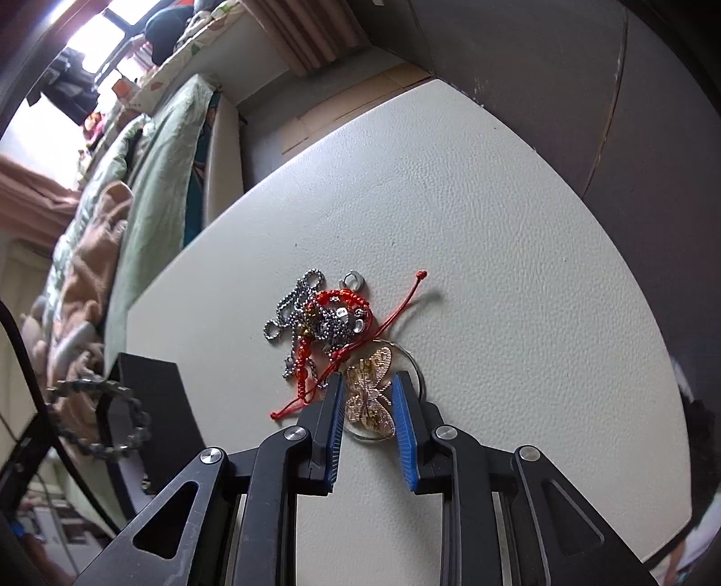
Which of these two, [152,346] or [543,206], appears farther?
[152,346]

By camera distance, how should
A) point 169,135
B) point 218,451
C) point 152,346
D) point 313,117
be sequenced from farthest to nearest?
point 313,117, point 169,135, point 152,346, point 218,451

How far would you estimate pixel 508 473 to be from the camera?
61 millimetres

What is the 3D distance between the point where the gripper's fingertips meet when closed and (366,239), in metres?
0.078

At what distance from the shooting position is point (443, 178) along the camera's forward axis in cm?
13.9

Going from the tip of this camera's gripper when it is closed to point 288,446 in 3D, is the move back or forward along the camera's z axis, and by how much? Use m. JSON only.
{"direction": "back", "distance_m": 0.059}

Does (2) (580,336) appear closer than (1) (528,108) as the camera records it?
Yes

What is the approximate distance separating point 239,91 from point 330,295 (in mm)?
1655

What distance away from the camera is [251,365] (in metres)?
0.162

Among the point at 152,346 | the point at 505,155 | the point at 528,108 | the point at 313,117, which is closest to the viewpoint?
the point at 505,155

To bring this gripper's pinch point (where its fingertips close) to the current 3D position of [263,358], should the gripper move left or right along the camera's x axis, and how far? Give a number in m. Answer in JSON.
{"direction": "left", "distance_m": 0.062}

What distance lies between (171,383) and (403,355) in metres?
0.184

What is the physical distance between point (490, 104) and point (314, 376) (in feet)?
2.827

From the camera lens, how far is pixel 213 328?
0.607 ft

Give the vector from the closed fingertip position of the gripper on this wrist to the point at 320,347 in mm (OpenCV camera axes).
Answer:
(-24, -18, 10)

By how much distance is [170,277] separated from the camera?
0.764 feet

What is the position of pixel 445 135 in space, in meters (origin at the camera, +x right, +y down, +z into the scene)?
(0.051, -0.110, 0.144)

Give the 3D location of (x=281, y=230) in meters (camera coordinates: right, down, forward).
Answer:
(-0.057, -0.055, 0.179)

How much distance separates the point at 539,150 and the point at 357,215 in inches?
26.61

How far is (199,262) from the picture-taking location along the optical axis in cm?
21.4

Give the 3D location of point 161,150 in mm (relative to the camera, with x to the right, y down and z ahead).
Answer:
(-505, -399, 467)

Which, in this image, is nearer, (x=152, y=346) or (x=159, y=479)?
(x=159, y=479)

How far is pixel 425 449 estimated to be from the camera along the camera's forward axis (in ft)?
0.240

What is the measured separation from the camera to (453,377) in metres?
0.115

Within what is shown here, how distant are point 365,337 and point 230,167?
3.001 ft

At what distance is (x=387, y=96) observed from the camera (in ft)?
2.643

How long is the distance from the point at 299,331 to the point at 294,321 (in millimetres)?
10
